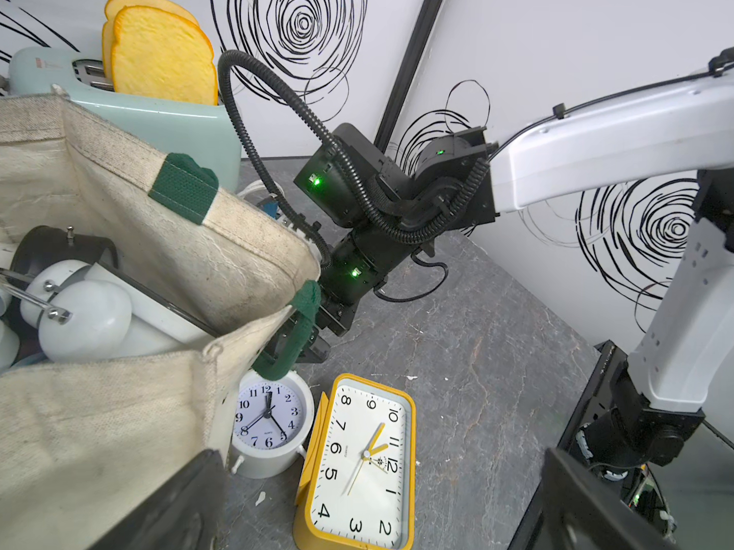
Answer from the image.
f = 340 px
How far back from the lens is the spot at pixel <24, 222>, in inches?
11.5 inches

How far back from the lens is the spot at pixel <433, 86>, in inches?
33.2 inches

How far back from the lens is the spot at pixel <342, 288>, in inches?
13.7 inches

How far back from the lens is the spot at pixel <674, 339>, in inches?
12.7 inches

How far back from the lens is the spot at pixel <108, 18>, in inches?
15.0 inches

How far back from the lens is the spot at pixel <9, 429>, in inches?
5.0 inches

